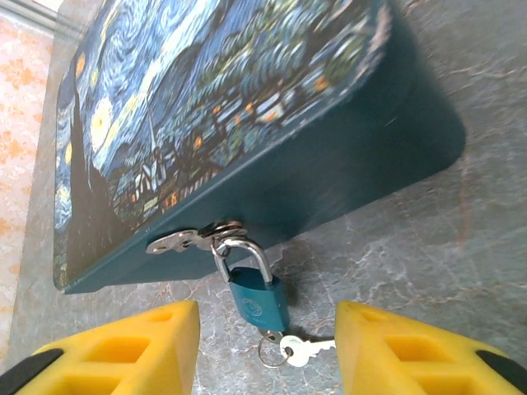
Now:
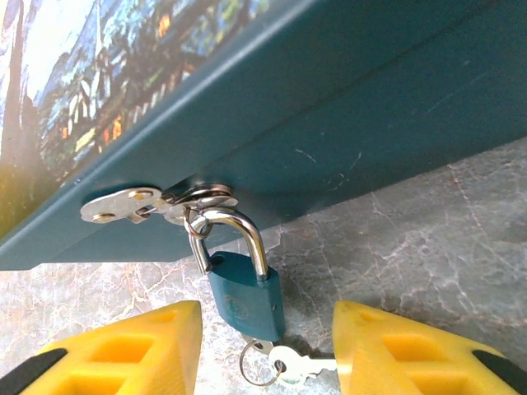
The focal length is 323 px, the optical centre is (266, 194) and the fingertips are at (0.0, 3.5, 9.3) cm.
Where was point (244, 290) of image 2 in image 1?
[256, 293]
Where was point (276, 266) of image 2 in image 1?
[280, 275]
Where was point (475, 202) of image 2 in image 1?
[413, 218]
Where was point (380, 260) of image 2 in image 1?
[354, 264]
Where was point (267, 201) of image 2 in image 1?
[268, 228]
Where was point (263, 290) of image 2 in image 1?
[270, 293]
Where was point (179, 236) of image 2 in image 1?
[207, 258]
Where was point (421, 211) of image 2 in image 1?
[379, 227]
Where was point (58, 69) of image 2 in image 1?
[120, 153]
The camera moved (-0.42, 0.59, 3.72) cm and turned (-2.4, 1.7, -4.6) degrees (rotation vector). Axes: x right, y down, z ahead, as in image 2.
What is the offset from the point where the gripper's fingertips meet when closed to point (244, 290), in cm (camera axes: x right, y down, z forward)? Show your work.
Same point in image 1: (256, 293)
Lens distortion: small
Corrected for the turn = (256, 293) rotated by (2.4, -1.7, 4.6) degrees = (239, 277)
Parallax in y = 277 - 290 = -13 px
Pixels from centre = 277 - 194 = 83 px
Depth = (focal length * move down - pixels from centre * move ahead) / parallax = (323 * 0.59 - 83 * 3.72) / (-13) = (190.57 - 308.76) / (-13) = -118.19 / (-13) = 9.1 cm
Right of the camera = (x - centre x) * depth / focal length = (244 - 266) * 9.1 / 323 = -0.6 cm
Down from the camera = (y - centre y) * depth / focal length = (290 - 194) * 9.1 / 323 = 2.7 cm
From the fingertips = (right, down, depth) - fingertips = (-0.6, 2.7, 9.1) - (0.0, 3.5, 9.3) = (-0.6, -0.8, -0.2) cm
Is that point where the fingertips would close? yes
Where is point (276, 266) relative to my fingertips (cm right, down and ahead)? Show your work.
Same point in image 1: (280, 275)
Lens distortion: small, but there's too little parallax to triangulate reliably
Estimated depth: about 11.9 cm
Right of the camera = (x - centre x) * depth / focal length = (276 - 266) * 11.9 / 323 = 0.4 cm
Down from the camera = (y - centre y) * depth / focal length = (266 - 194) * 11.9 / 323 = 2.7 cm
From the fingertips = (right, down, depth) - fingertips = (0.4, 2.7, 11.9) - (0.0, 3.5, 9.3) = (0.4, -0.8, 2.6) cm
Is that point where the fingertips would close? no
